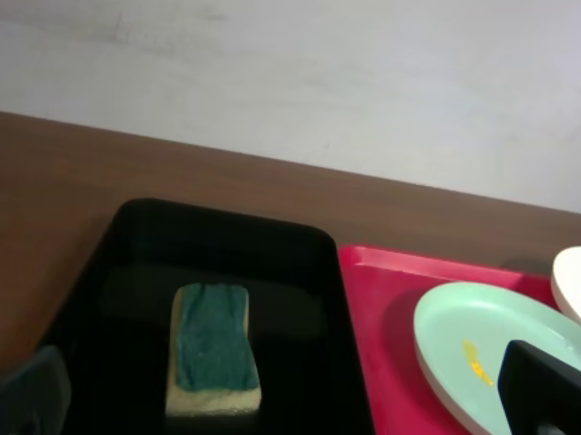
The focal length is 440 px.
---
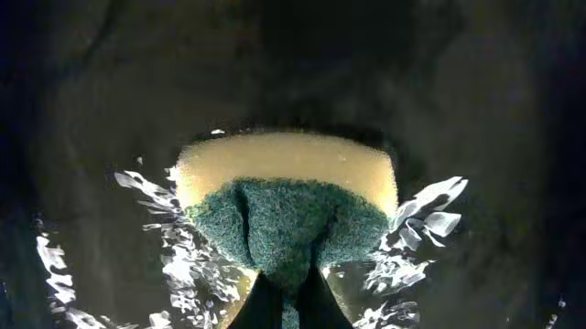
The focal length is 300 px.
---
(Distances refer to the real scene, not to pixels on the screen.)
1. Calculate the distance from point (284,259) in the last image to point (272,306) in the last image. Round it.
Approximately 2cm
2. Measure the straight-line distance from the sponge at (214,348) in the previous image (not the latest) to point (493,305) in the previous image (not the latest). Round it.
Approximately 28cm
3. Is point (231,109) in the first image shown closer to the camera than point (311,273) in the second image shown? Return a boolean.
False
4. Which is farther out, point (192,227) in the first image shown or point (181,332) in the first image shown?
Point (192,227) in the first image shown
